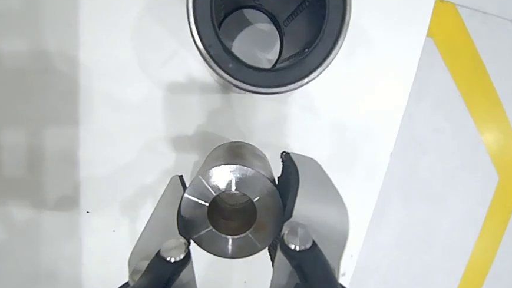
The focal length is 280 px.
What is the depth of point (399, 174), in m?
0.798
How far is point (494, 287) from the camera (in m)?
0.928
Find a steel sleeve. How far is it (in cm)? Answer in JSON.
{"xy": [231, 215], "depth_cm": 10.0}
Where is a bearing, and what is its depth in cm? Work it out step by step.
Location: (266, 82)
Edges: (187, 4), (350, 4)
Size in the image = 350 - 187 = 163 px
Physical size ≈ 5.1 cm
Distance = focal length * physical size / size in the image = 280 * 5.1 / 163 = 8.8 cm
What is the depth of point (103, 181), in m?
0.170
